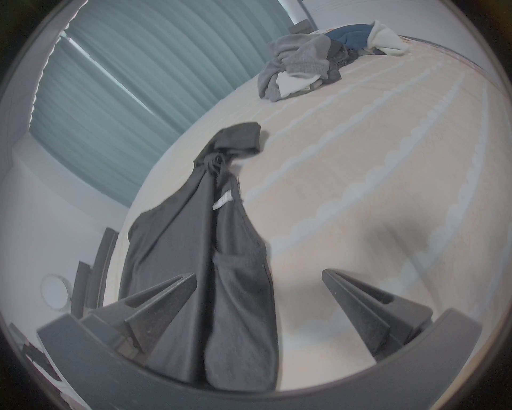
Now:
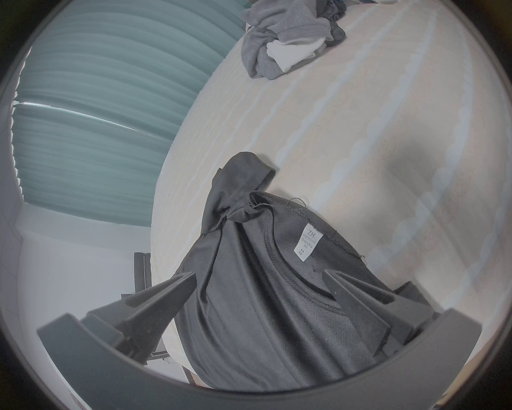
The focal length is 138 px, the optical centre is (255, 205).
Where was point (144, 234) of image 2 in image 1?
[121, 212]
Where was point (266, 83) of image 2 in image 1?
[267, 104]
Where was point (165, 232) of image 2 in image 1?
[142, 208]
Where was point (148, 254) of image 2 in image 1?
[118, 232]
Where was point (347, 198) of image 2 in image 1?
[287, 182]
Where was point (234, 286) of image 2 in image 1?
[179, 249]
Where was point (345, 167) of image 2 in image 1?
[293, 161]
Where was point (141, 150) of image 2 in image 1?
[149, 133]
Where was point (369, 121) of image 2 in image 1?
[323, 133]
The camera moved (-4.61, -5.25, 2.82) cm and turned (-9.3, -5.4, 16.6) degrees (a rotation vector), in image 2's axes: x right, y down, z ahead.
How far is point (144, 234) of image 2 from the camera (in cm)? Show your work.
Same point in image 1: (121, 212)
Lens distortion: too large to triangulate
Depth by eye: about 193.2 cm
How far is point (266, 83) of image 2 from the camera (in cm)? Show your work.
Same point in image 1: (267, 104)
Lens distortion: too large to triangulate
Depth by eye: about 22.7 cm
